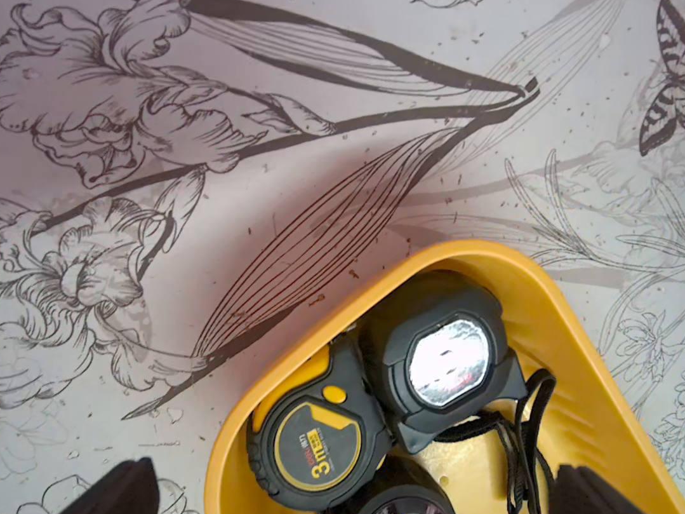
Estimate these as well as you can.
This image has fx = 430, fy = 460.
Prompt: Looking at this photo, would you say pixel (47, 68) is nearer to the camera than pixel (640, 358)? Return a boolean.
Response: true

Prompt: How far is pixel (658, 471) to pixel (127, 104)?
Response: 11.3 inches

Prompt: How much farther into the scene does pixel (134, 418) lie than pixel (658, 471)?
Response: 1.2 inches

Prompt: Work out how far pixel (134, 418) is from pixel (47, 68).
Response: 6.2 inches

